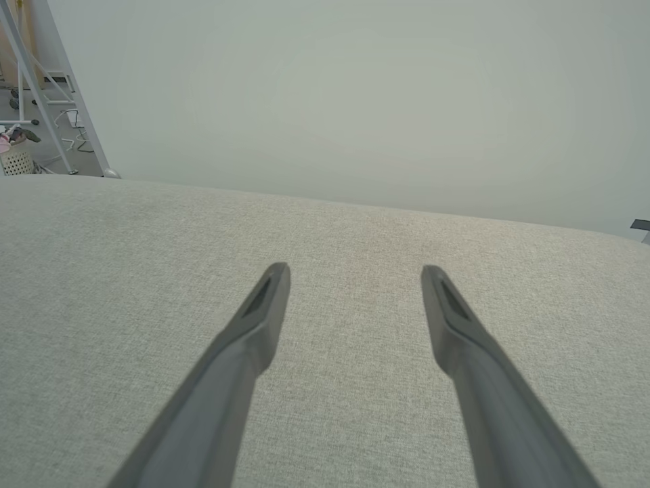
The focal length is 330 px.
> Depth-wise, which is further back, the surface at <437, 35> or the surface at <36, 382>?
surface at <437, 35>
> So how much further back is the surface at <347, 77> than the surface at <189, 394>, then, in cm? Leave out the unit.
49.7
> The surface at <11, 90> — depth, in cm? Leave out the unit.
235.5
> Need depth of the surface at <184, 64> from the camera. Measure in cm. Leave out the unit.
62.8
